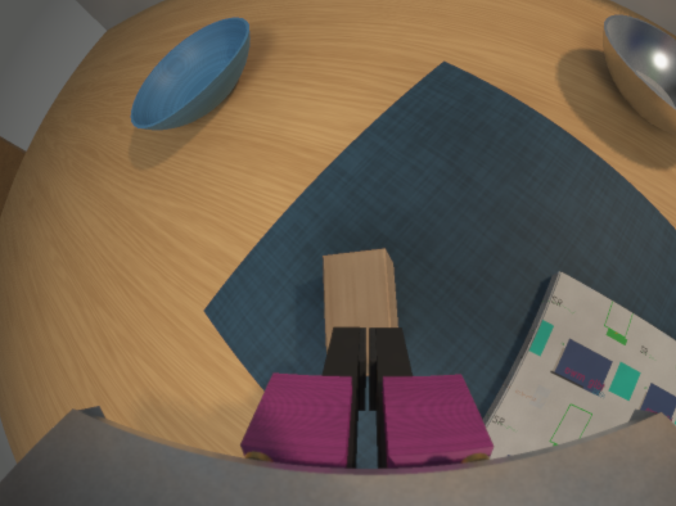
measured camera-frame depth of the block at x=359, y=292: 13.5 centimetres
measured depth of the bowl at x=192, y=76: 27.7 centimetres
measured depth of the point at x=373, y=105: 20.0 centimetres
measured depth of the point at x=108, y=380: 21.6 centimetres
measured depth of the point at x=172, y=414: 18.5 centimetres
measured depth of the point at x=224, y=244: 20.5 centimetres
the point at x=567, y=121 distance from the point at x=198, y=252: 28.2 centimetres
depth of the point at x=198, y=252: 21.1 centimetres
